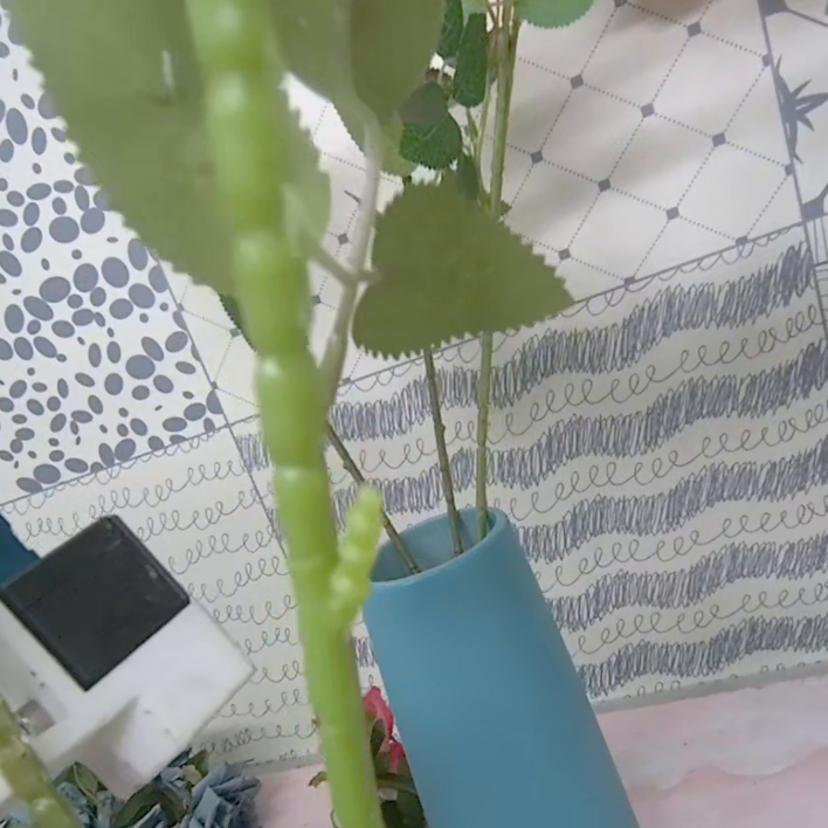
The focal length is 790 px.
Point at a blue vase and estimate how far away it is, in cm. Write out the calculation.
Pixel: (523, 793)
Edges: (422, 801), (601, 734)
Size in the image = sqrt((601 - 422)^2 + (801 - 734)^2) = 191 px
True size ≈ 8.3 cm
Depth = focal length * true size / size in the image = 790 * 8.3 / 191 = 34.3 cm
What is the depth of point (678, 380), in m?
0.51
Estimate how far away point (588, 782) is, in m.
0.35
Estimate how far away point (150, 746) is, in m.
0.16
